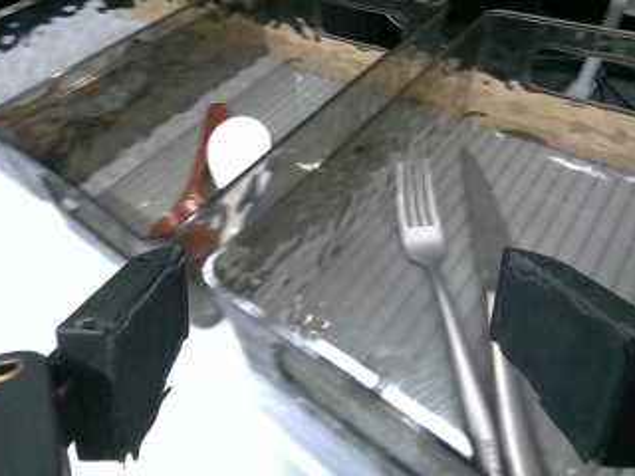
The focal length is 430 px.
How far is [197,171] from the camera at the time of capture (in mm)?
296

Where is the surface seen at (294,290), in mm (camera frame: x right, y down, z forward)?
(-13, 28, 234)

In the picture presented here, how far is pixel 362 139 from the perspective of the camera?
213 millimetres

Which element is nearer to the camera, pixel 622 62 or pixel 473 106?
pixel 622 62

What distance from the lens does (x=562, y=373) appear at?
0.258 ft

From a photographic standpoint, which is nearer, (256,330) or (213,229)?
(256,330)

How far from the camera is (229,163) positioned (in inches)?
11.67

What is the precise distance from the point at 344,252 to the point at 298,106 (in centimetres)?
16.3

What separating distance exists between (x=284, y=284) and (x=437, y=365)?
0.084m

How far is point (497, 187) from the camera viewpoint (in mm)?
282

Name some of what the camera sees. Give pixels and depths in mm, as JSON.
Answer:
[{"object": "fork", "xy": [433, 268], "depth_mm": 241}, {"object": "red-brown spoon", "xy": [193, 193], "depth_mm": 279}, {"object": "knife", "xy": [485, 233], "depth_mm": 256}, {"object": "white spoon", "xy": [237, 149], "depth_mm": 300}]

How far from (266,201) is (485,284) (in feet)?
0.407

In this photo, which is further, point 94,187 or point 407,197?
point 94,187

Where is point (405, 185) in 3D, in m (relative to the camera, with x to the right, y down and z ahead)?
(0.057, -0.034, 0.285)

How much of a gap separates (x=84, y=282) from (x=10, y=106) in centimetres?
11.7

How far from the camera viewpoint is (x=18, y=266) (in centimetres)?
26.8

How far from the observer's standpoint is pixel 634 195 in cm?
26.8

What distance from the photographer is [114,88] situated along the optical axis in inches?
11.83
